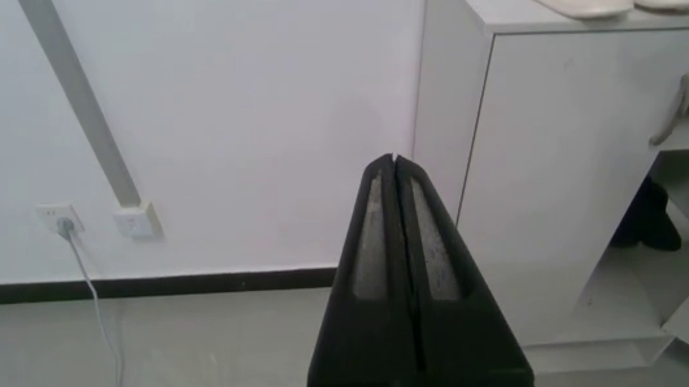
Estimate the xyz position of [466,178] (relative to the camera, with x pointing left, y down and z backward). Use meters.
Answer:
(-0.131, -0.016, -0.450)

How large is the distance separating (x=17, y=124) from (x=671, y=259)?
3.573ft

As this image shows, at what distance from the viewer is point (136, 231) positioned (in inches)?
30.72

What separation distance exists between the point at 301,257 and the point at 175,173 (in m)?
0.30

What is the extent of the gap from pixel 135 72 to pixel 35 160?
24.8cm

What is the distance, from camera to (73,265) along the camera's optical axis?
0.85 metres

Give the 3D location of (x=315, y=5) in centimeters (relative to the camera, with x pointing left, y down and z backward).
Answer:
(4.0, -25.7, -57.4)

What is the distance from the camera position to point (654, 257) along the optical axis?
2.432 ft

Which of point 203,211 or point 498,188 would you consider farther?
point 203,211

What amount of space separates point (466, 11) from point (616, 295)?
67.4cm

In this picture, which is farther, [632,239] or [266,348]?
[266,348]

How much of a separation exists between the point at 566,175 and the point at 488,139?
4.73 inches

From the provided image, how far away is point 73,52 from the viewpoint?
591 mm

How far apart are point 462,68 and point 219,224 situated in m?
0.56

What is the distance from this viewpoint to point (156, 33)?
582 mm

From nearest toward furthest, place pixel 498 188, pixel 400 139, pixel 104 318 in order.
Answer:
pixel 498 188, pixel 400 139, pixel 104 318

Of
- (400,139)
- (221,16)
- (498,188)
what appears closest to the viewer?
(498,188)

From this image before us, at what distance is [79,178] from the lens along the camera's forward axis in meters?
0.72

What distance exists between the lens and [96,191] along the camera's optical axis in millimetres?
741

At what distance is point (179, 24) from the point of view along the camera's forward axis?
1.893 ft

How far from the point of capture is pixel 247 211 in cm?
79.1

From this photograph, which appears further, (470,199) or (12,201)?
(12,201)

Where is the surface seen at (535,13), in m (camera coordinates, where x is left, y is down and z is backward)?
(-0.167, -0.158, -0.360)
